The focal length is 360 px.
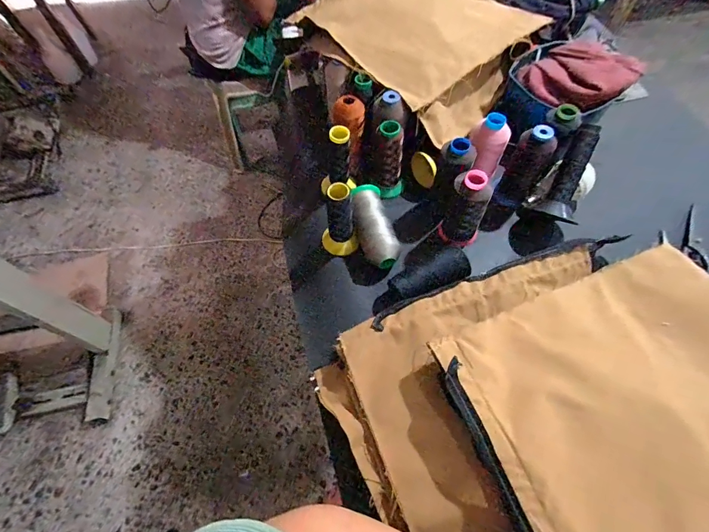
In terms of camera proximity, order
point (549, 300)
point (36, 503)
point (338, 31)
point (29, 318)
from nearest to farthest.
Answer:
point (549, 300) < point (338, 31) < point (36, 503) < point (29, 318)

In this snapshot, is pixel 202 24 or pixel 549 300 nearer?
pixel 549 300

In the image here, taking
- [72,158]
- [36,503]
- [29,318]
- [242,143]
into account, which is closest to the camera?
[36,503]

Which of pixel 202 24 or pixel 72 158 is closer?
pixel 202 24

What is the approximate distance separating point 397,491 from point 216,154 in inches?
75.63

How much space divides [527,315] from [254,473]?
1.102 meters

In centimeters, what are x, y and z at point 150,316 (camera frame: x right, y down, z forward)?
(-84.7, 21.0, 148.3)

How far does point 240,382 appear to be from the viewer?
131.9 cm

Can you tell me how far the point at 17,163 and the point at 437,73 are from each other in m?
2.273

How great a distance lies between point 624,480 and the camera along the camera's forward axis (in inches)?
13.66

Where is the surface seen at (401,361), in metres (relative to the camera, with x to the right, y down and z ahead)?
(0.056, 0.114, 0.426)

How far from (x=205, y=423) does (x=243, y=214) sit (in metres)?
0.927

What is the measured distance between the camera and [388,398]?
0.409 metres

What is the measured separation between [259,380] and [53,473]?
2.359ft

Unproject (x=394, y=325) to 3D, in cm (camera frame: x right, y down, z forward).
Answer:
(5.0, 7.4, 44.6)

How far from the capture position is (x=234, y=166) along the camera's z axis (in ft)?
6.134

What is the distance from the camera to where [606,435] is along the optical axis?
359 mm

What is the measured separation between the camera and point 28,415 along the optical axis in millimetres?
1271

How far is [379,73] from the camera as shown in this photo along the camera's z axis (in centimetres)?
59.2

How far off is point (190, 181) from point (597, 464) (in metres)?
1.973

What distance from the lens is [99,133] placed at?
6.670ft

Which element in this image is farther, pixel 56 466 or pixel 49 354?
pixel 49 354

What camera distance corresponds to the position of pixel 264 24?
1322 millimetres
